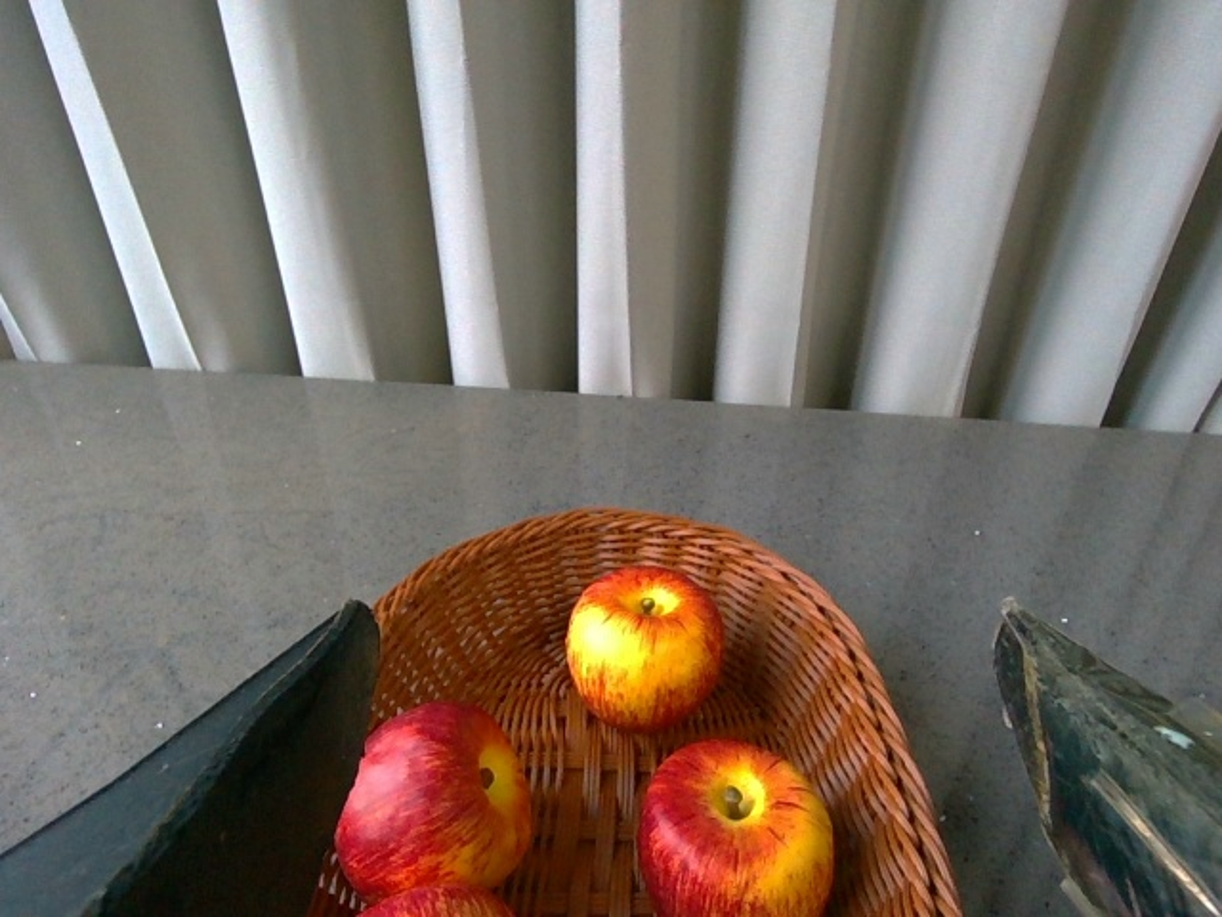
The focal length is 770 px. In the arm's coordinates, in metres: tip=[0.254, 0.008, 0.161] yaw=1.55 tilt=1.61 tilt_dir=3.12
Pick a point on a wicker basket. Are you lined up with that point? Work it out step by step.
Wicker basket: pixel (472, 625)
Where the gripper would land if it went straight down: below the image
Gap right in the image ≈ -0.076 m
Gap up in the image ≈ 0.234 m
Image right, in the arm's axes = (cos(yaw), sin(yaw)) = (cos(1.55), sin(1.55)) = (0.021, 1.000)
Image up, in the arm's axes = (-sin(yaw), cos(yaw)) = (-1.000, 0.021)
Move = gap right × image right + gap up × image up = -0.076 × (0.021, 1.000) + 0.234 × (-1.000, 0.021) = (-0.236, -0.071) m
Goal = tip + move = (0.254, 0.008) + (-0.236, -0.071) = (0.018, -0.063) m
Distance to move = √((-0.236)² + (-0.071)²) = 0.246 m
Lined up (within 0.02 m)? 0.246 ≥ 0.02, so no
